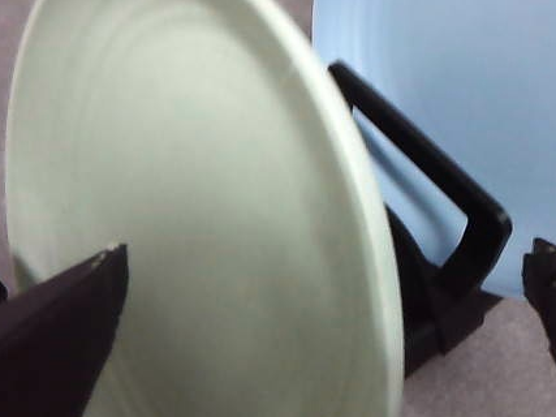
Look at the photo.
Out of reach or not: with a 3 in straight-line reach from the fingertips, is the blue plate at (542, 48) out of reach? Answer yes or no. Yes.
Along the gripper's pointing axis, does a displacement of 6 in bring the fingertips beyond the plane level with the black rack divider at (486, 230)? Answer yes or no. Yes.
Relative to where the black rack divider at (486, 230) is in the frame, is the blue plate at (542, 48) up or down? up
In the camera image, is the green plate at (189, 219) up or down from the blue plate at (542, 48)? down
